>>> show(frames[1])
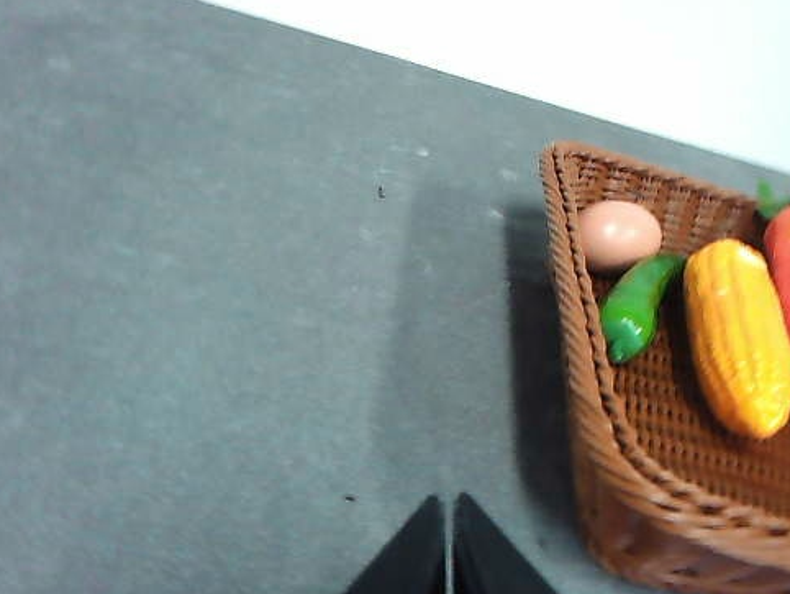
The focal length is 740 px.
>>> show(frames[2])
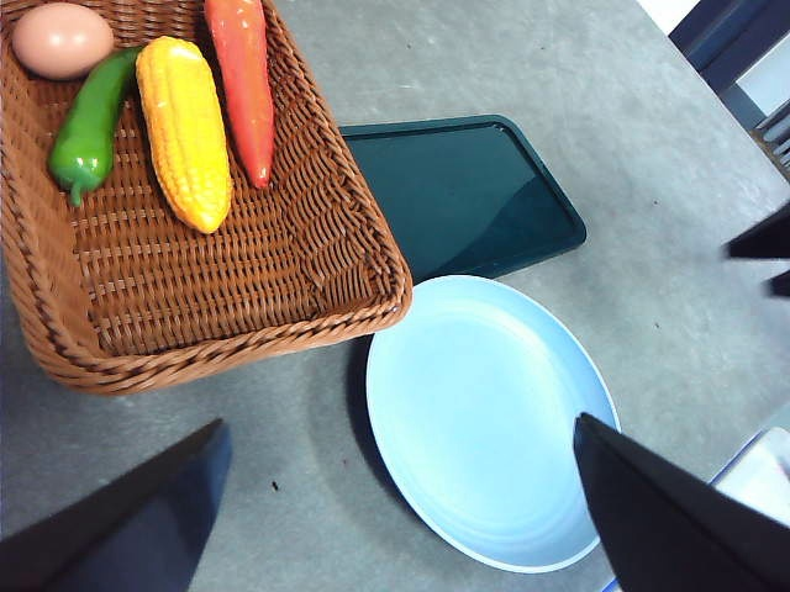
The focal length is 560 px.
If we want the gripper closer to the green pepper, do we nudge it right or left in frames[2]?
left
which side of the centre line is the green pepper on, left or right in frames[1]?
right
